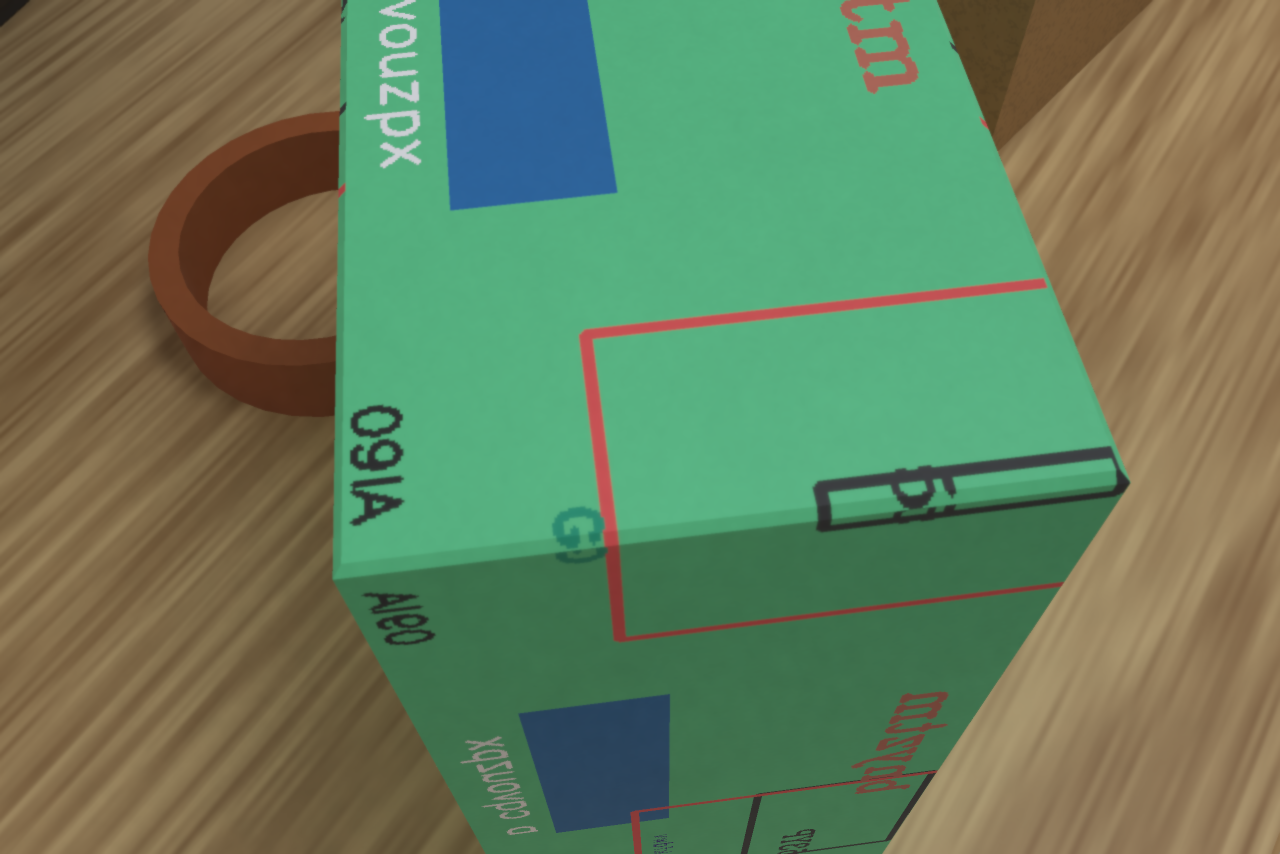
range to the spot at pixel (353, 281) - 10 centimeters
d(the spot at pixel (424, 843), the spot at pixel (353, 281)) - 19 centimeters
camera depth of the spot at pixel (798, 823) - 17 centimeters
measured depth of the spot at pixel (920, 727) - 14 centimeters
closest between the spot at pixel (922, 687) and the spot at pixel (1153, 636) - the spot at pixel (922, 687)
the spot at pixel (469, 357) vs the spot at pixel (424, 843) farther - the spot at pixel (424, 843)
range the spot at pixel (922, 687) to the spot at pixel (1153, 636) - 18 centimeters
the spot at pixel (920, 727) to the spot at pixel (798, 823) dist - 4 centimeters
